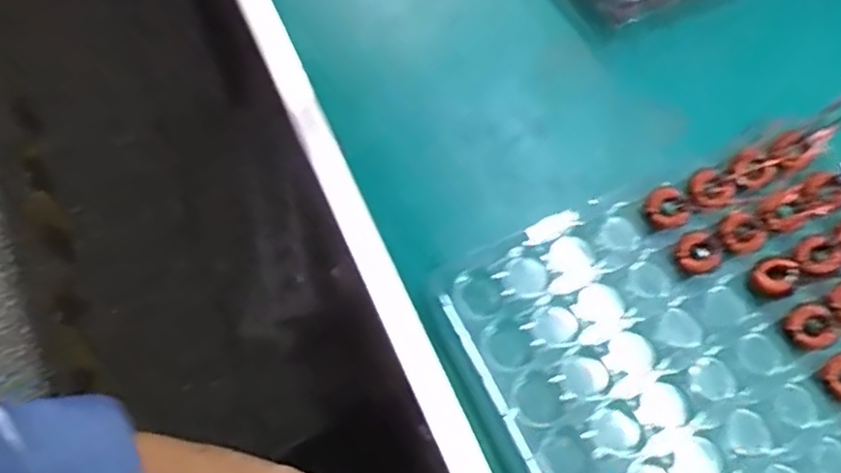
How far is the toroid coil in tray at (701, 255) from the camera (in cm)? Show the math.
Opposite edges: (672, 252), (723, 252)
True span: about 3.1 cm
Span in the image = 723 - 672 = 51 px
Focal length: about 690 px
Depth = focal length * true span / span in the image = 690 * 3.1 / 51 = 41.9 cm
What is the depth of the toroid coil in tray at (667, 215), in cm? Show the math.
Opposite edges: (644, 218), (686, 198)
True span: about 2.9 cm
Span in the image = sqrt((686 - 644)^2 + (218 - 198)^2) = 47 px
Depth = focal length * true span / span in the image = 690 * 2.9 / 47 = 42.6 cm
